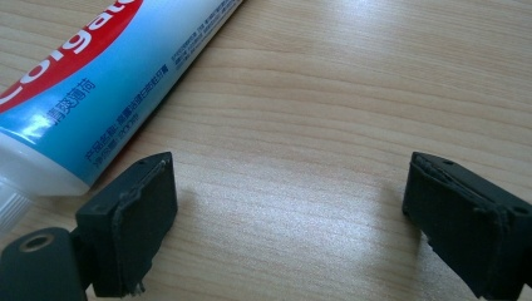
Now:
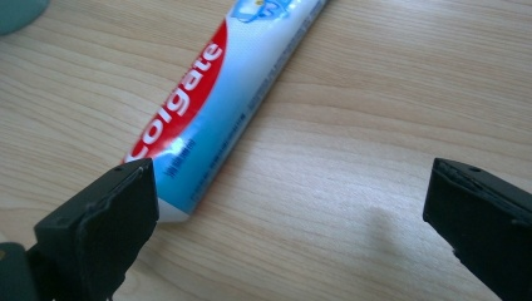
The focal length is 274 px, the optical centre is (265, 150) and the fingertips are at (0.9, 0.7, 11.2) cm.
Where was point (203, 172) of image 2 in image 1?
[107, 125]
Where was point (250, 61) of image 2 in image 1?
[175, 8]
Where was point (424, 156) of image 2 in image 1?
[372, 115]
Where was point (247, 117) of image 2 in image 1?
[172, 74]
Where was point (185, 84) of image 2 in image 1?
[89, 25]
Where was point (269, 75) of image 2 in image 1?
[198, 30]
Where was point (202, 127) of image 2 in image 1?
[106, 68]
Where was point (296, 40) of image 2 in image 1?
[231, 2]
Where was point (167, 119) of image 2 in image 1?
[58, 58]
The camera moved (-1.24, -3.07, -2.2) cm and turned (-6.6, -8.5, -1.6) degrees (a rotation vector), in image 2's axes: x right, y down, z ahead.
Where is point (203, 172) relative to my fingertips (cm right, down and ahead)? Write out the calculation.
Same point in image 1: (107, 125)
Lens distortion: small
With the camera's turn undone = (107, 125) rotated by (6.6, 8.5, 1.6) degrees = (156, 92)
Parallax in y = 92 - 172 = -80 px
Pixels from centre = 92 - 150 = -58 px
Depth = (focal length · move down - pixels from centre · move ahead) / parallax = (274 · (-3.07) - (-58) · (-2.2)) / (-80) = (-841.18 - 127.6) / (-80) = -968.78 / (-80) = 12.1 cm
Right of the camera = (x - centre x) · depth / focal length = (203 - 265) · 12.1 / 274 = -2.7 cm
Down from the camera = (y - centre y) · depth / focal length = (172 - 150) · 12.1 / 274 = 1.0 cm
Offset = (right, down, depth) - fingertips = (-2.7, 1.0, 12.1) - (0.9, 0.7, 11.2) = (-3.6, 0.3, 0.9) cm
Between the fingers? maybe
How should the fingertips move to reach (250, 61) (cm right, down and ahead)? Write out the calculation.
Same point in image 1: (175, 8)
Lens distortion: small
With the camera's turn undone = (175, 8) rotated by (6.6, 8.5, 1.6) degrees = (218, -31)
Parallax in y = -31 - 61 = -92 px
Pixels from centre = -31 - 150 = -181 px
Depth = (focal length · move down - pixels from centre · move ahead) / parallax = (274 · (-3.07) - (-181) · (-2.2)) / (-92) = (-841.18 - 398.2) / (-92) = -1239.38 / (-92) = 13.5 cm
Right of the camera = (x - centre x) · depth / focal length = (250 - 265) · 13.5 / 274 = -0.7 cm
Down from the camera = (y - centre y) · depth / focal length = (61 - 150) · 13.5 / 274 = -4.4 cm
Offset = (right, down, depth) - fingertips = (-0.7, -4.4, 13.5) - (0.9, 0.7, 11.2) = (-1.6, -5.1, 2.3) cm
Between the fingers? no
